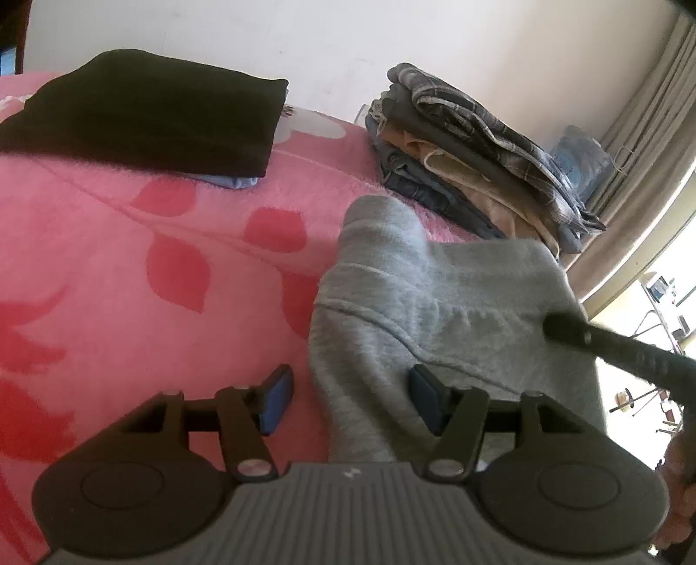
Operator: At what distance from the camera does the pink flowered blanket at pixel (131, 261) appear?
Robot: 0.154 m
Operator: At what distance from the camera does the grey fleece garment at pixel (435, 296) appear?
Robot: 0.173 m
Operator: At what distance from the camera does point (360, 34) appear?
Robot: 0.816 m
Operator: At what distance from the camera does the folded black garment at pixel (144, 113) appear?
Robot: 0.214 m
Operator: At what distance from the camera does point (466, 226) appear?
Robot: 0.337 m
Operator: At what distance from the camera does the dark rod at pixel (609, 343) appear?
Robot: 0.143 m
